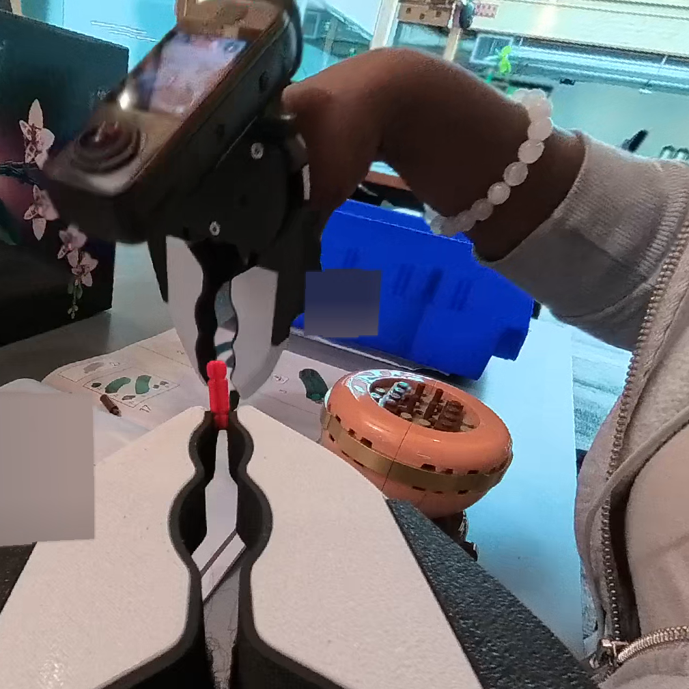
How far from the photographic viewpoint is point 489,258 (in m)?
0.336

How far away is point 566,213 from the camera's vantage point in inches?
12.30

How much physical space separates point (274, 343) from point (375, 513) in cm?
20.1

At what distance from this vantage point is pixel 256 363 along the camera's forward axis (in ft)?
0.977

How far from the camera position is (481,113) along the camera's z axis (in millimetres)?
299

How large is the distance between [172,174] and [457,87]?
0.159m

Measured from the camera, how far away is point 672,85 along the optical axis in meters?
6.169

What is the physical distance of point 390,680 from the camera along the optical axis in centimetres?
6.3

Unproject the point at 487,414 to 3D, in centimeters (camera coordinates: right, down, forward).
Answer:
(5.9, 3.4, 26.1)

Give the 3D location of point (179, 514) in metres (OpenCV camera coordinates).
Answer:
(-0.028, 0.028, 0.085)

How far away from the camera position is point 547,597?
0.870ft

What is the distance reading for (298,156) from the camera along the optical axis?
0.245 metres

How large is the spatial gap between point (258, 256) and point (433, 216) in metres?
0.107

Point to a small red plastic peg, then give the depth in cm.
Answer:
(217, 392), 12.7 cm
